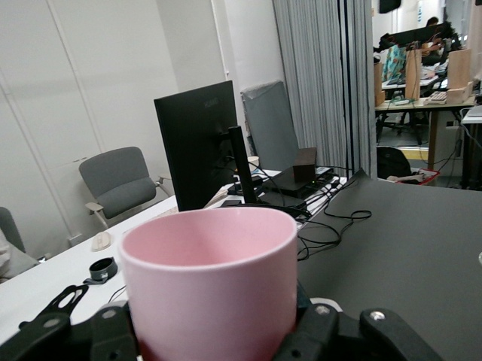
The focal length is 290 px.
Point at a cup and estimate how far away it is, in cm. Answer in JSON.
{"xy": [212, 279], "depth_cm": 8.7}
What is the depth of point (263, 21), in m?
2.257
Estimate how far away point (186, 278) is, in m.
0.086
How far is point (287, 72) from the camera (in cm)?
245.4
